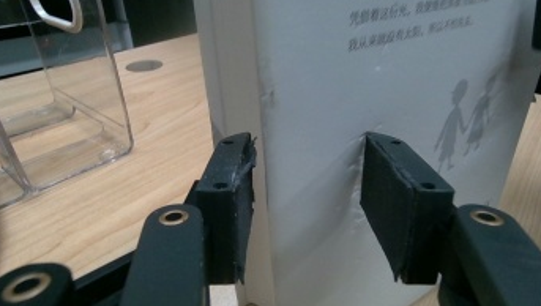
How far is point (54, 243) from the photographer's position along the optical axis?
207 millimetres

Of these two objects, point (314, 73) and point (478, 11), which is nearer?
point (314, 73)

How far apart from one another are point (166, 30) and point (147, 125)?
2.21 meters

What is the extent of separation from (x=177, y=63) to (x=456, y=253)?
18.48 inches

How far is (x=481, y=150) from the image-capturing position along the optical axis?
6.40 inches

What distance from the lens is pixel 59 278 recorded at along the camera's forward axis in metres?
0.06

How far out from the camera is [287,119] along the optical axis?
3.35 inches

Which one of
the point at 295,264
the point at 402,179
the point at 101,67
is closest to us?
the point at 402,179

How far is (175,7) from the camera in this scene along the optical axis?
229.2 centimetres

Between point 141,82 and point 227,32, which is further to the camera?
point 141,82

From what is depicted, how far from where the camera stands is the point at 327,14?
79mm

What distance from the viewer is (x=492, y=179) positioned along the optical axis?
0.590ft

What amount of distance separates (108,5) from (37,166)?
1.81m

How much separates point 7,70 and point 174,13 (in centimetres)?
110.4

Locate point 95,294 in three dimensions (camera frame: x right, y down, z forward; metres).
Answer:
(-0.032, 0.026, 0.063)

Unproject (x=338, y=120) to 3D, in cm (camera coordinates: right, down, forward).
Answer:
(1.9, -0.9, 9.3)

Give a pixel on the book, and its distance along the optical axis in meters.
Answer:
[414, 71], 0.102 meters

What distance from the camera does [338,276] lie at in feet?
0.40
